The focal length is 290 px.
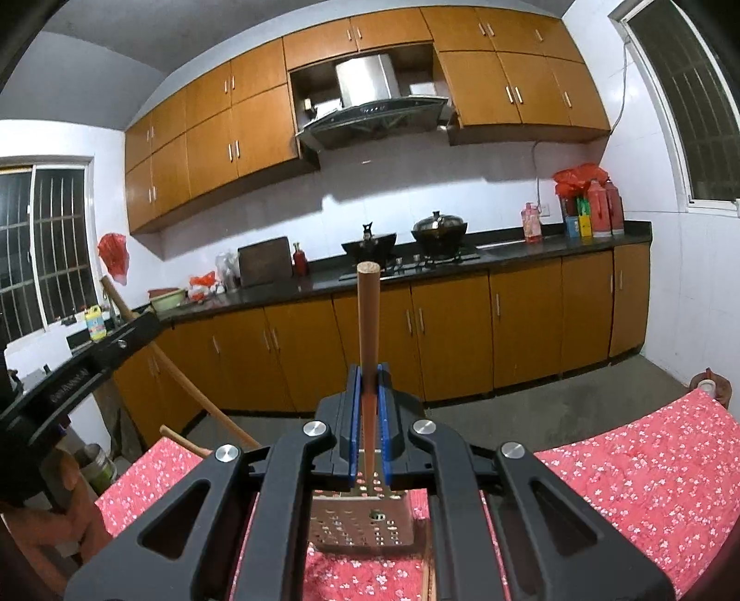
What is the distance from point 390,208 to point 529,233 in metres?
0.937

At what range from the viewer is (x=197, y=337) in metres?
1.548

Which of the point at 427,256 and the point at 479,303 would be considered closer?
the point at 479,303

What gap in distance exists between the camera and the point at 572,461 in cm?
29.4

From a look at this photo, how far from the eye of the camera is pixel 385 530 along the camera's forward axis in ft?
0.733

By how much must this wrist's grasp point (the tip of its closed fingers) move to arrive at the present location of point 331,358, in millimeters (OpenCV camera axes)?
(-200, 266, 1328)

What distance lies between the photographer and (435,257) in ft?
4.933

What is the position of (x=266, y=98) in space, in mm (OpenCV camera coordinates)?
(-631, -1239, 1345)

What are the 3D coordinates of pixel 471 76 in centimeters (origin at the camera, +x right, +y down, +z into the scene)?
(58.3, -128.8, 118.5)

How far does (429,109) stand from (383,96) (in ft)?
0.930

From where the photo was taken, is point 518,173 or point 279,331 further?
point 518,173

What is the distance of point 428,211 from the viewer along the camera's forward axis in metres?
1.765

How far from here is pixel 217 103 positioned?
4.504ft

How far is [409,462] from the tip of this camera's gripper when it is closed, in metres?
0.061

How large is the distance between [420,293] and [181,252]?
204.9cm

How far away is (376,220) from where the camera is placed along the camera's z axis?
71.72 inches

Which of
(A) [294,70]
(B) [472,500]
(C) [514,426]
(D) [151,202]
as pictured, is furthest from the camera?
(D) [151,202]

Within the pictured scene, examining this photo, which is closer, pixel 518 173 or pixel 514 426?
pixel 514 426

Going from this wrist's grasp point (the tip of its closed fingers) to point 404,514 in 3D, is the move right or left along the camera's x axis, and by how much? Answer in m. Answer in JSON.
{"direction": "right", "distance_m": 0.032}

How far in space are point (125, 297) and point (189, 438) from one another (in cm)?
120.4

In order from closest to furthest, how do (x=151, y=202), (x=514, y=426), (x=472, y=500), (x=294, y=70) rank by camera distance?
1. (x=472, y=500)
2. (x=514, y=426)
3. (x=294, y=70)
4. (x=151, y=202)

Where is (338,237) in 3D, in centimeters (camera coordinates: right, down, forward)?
(-20.9, -41.8, 187.9)

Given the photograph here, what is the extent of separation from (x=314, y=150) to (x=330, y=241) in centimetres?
63.2

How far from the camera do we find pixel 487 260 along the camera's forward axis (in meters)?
1.261

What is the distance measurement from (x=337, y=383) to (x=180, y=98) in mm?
2343

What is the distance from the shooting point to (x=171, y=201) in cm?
158.3

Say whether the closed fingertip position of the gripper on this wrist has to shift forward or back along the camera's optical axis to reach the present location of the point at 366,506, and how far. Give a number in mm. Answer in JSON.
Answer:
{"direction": "forward", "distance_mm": 77}
